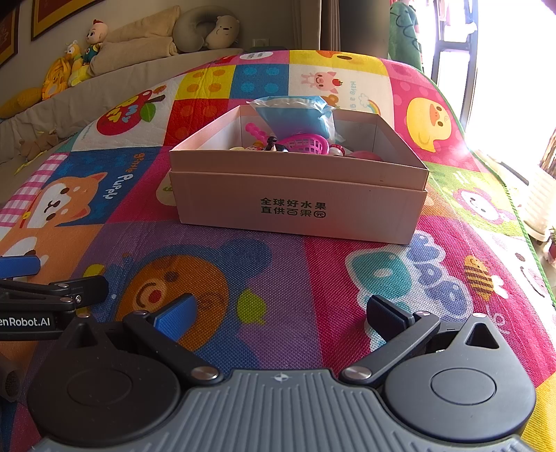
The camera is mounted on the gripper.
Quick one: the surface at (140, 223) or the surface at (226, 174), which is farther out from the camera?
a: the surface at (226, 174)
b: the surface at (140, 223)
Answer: b
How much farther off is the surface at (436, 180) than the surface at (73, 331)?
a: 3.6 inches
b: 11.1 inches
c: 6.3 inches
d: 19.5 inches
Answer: b
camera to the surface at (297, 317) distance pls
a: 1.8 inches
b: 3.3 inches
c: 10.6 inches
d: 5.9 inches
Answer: d
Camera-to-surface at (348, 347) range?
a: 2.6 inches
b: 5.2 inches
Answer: b
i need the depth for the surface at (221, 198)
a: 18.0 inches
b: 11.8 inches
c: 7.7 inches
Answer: c
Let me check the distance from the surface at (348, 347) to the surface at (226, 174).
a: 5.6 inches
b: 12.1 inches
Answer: a
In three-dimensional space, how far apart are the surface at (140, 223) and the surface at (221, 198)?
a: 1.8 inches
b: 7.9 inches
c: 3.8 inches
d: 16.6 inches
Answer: c
